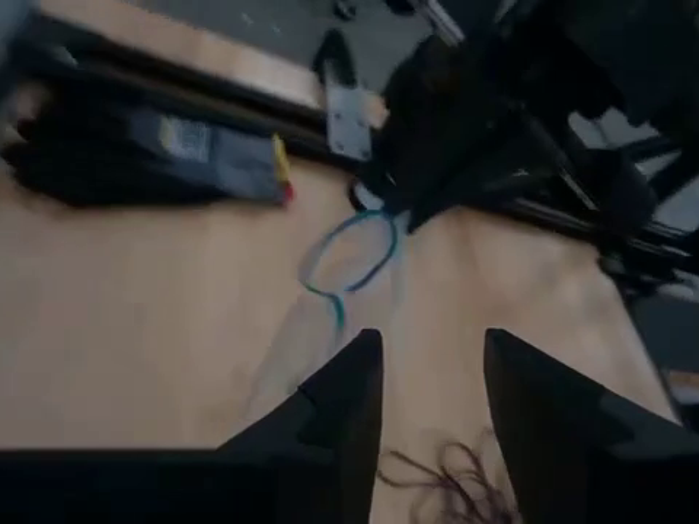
Measured from the camera, pixel (x=128, y=95) is 0.460m away.
The photo places pixel (x=303, y=133) at a depth of 0.538m.
The camera's distance to pixel (x=334, y=421) comes out to 0.064m.
